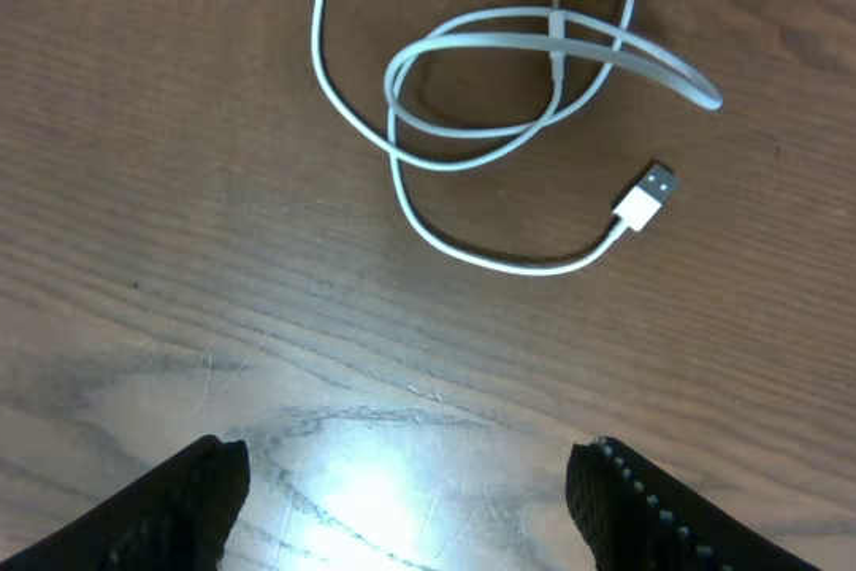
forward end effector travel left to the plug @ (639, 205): 0.133 m
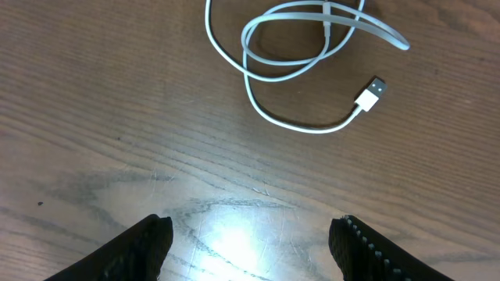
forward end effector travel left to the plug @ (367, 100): 0.132 m
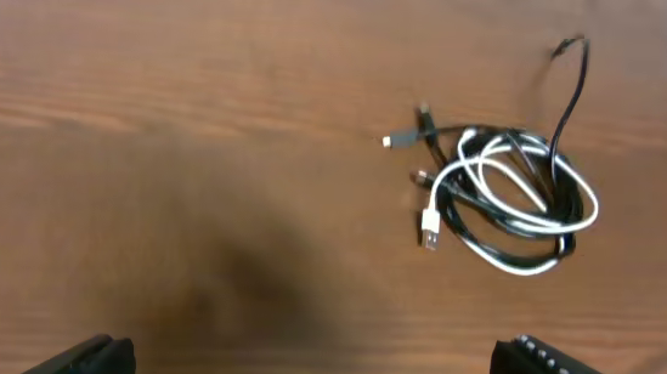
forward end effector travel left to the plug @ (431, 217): 0.179 m
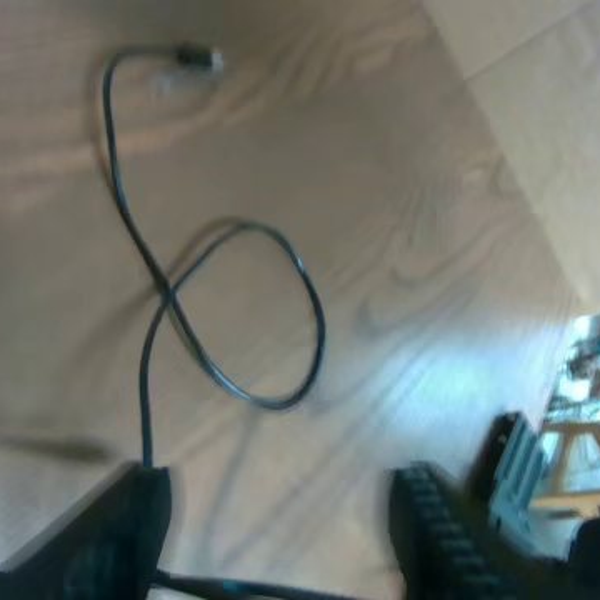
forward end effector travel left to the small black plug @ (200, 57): 0.392 m
